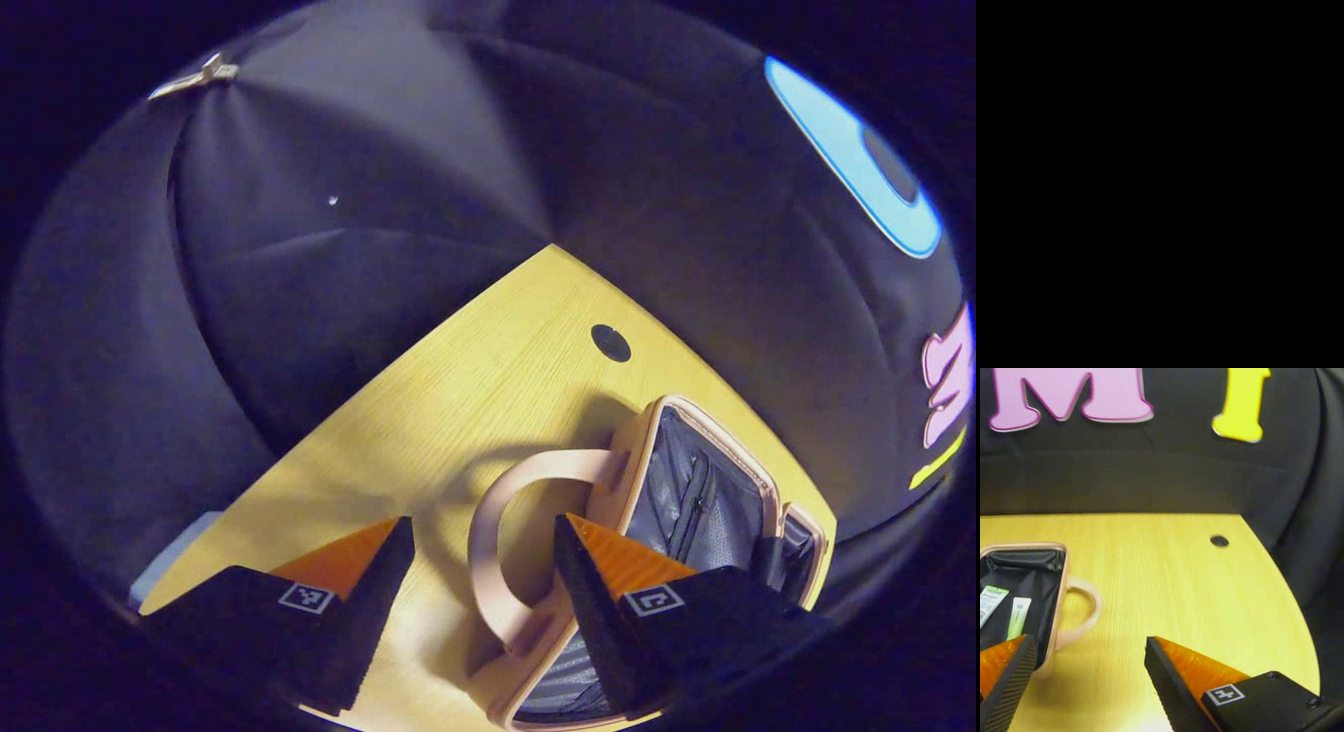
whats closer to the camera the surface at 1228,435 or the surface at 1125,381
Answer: The surface at 1125,381
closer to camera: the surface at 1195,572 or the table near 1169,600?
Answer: The table near 1169,600
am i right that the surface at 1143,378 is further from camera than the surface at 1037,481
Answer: No
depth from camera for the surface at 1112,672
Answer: 32.8 centimeters
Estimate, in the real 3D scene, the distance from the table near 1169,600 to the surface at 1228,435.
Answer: 48.3 centimeters
